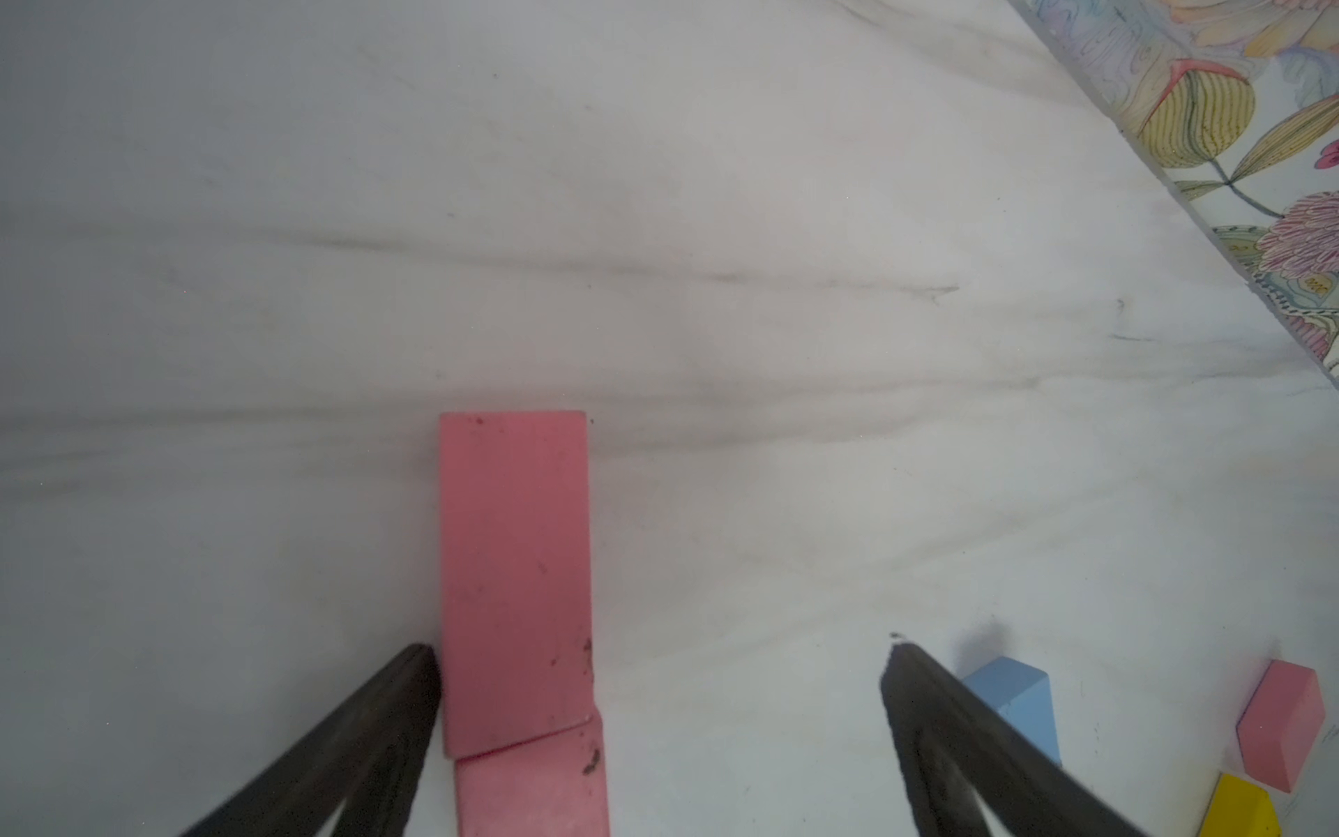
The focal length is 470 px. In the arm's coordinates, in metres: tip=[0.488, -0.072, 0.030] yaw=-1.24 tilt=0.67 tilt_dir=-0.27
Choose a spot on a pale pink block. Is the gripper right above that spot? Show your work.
Pale pink block: at (532, 789)
Where the gripper would land: (627, 633)
Gap right in the image ≈ -0.025 m
Gap up in the image ≈ -0.019 m
Image right, in the arm's axes = (cos(yaw), sin(yaw)) = (cos(-1.24), sin(-1.24)) = (0.325, -0.946)
Image up, in the arm's axes = (-sin(yaw), cos(yaw)) = (0.946, 0.325)
Move = gap right · image right + gap up · image up = -0.025 · (0.325, -0.946) + (-0.019) · (0.946, 0.325) = (-0.026, 0.017) m
New position = tip + move = (0.488, -0.072) + (-0.026, 0.017) = (0.462, -0.055) m
Distance to move = √((-0.026)² + 0.017²) = 0.031 m
Lined up (within 0.02 m)? 0.031 ≥ 0.02, so no
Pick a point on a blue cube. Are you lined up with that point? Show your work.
Blue cube: at (1006, 684)
Where the gripper would land: (627, 633)
Gap right in the image ≈ 0.132 m
Gap up in the image ≈ -0.032 m
Image right, in the arm's axes = (cos(yaw), sin(yaw)) = (cos(-1.24), sin(-1.24)) = (0.325, -0.946)
Image up, in the arm's axes = (-sin(yaw), cos(yaw)) = (0.946, 0.325)
Move = gap right · image right + gap up · image up = 0.132 · (0.325, -0.946) + (-0.032) · (0.946, 0.325) = (0.013, -0.135) m
New position = tip + move = (0.488, -0.072) + (0.013, -0.135) = (0.501, -0.207) m
Distance to move = √(0.013² + (-0.135)²) = 0.136 m
Lined up (within 0.02 m)? 0.136 ≥ 0.02, so no
